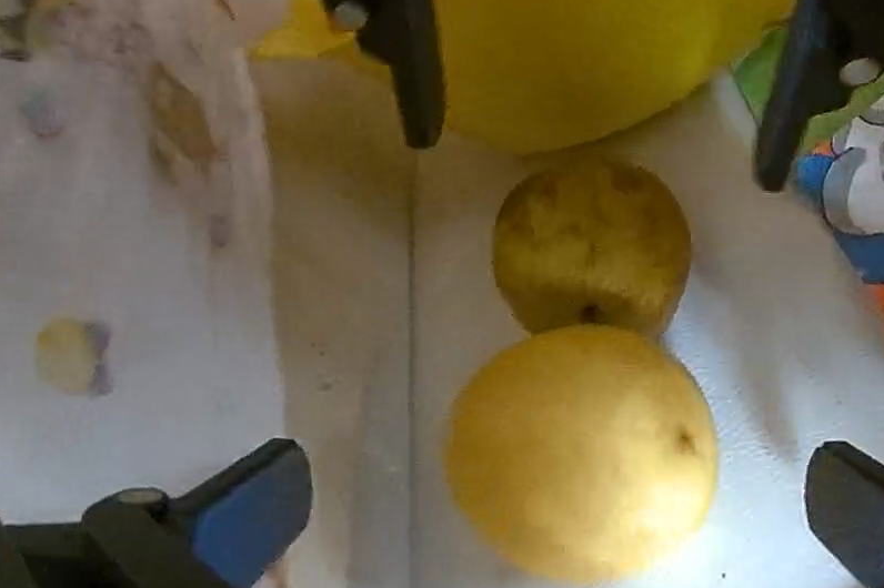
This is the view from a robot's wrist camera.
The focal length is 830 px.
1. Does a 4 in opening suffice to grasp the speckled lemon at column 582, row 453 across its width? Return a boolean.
true
